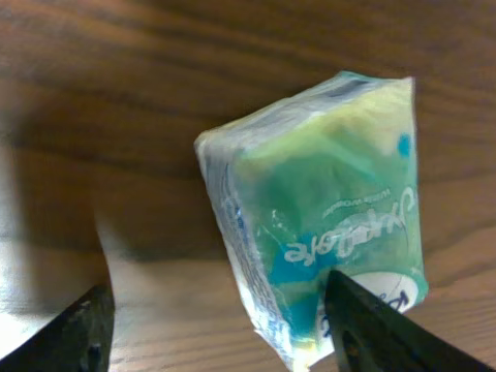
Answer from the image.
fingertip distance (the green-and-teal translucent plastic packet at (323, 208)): 44 mm
